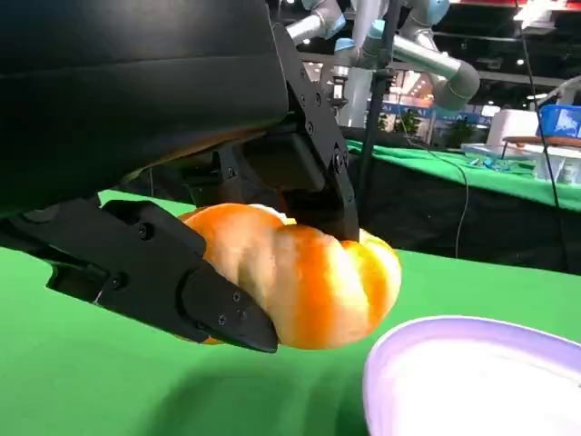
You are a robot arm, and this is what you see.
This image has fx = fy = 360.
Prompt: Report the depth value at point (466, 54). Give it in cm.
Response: 527.9 cm

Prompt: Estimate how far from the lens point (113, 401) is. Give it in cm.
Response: 17.6 cm

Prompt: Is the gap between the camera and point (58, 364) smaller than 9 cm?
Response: No

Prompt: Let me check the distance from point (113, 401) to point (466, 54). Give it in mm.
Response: 6282 mm

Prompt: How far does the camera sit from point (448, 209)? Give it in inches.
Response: 31.3 in

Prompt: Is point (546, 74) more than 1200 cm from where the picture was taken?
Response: No

